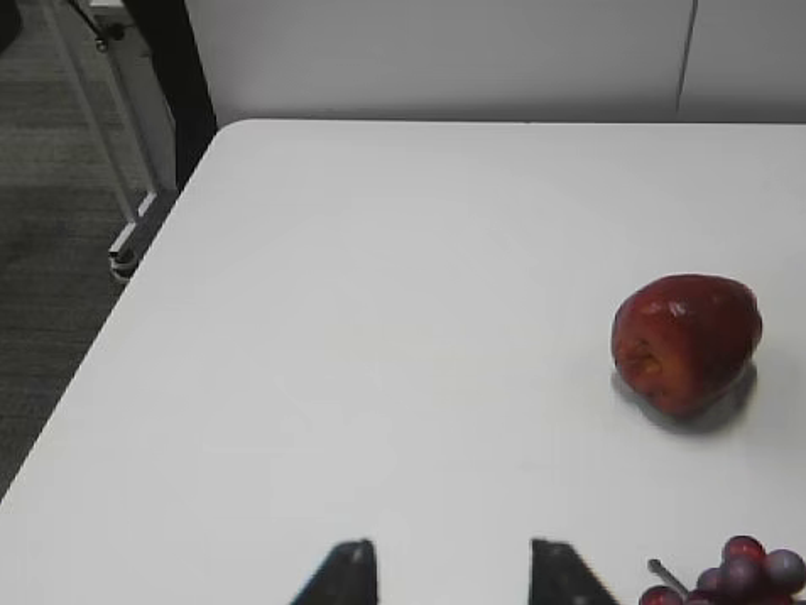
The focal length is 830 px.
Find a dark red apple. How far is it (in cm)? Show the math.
Location: (686, 342)
Opposite edges: (610, 349), (756, 349)
Span in pixels = 756 - 610 = 146 px
Physical span ≈ 7.1 cm
Depth = focal length · physical span / span in pixels = 830 · 7.1 / 146 = 40.4 cm
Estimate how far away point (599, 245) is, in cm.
54.8
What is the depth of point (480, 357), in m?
0.486
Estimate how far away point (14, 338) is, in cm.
157.8
